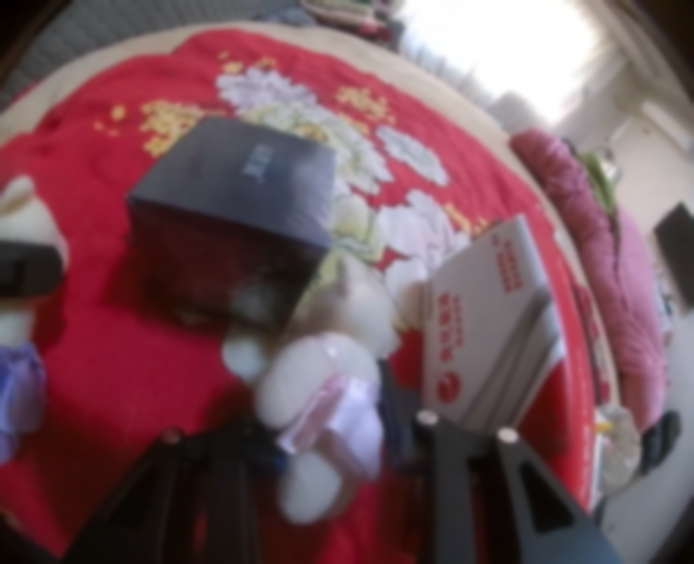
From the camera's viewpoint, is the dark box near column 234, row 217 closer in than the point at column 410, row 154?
yes
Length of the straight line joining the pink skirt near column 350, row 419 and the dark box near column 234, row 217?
68 mm
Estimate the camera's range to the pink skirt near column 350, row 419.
74 mm
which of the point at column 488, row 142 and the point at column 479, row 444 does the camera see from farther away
the point at column 488, row 142
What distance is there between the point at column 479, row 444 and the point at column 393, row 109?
444 mm
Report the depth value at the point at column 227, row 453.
62 mm
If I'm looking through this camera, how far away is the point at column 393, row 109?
344 mm
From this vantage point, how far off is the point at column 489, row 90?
1720 mm
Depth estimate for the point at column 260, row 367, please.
115 mm
